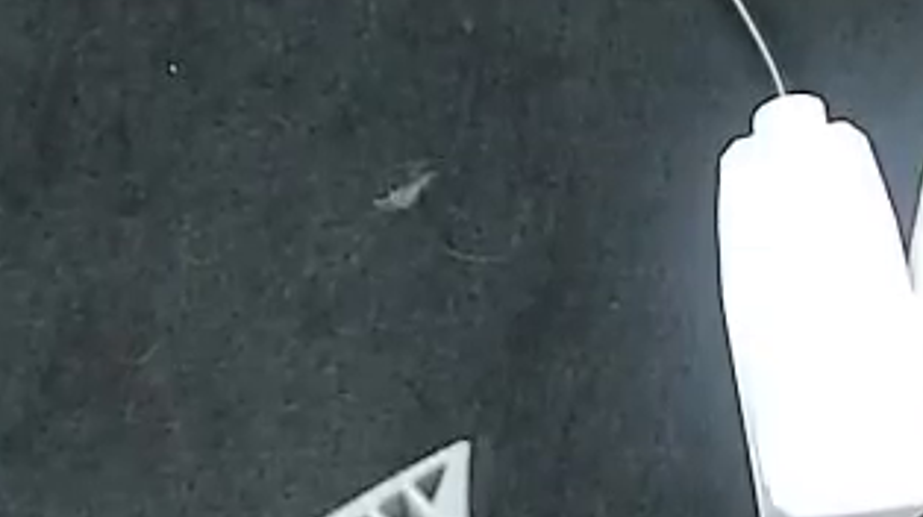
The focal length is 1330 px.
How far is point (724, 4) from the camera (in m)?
0.19
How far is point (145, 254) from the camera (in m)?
0.19
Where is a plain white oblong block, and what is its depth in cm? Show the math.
Pixel: (850, 456)
Endpoints: (729, 332), (911, 299)
Apparent size = √((911 − 729)² + (332 − 299)²) = 185 px
Actual size ≈ 2.1 cm
Depth = focal length × actual size ÷ apparent size = 1330 × 2.1 ÷ 185 = 15.1 cm
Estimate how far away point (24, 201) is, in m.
0.19
